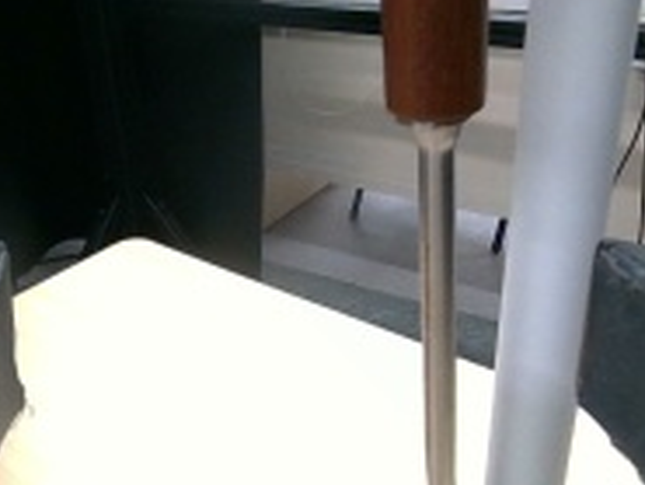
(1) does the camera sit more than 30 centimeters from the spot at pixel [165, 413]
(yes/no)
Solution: yes
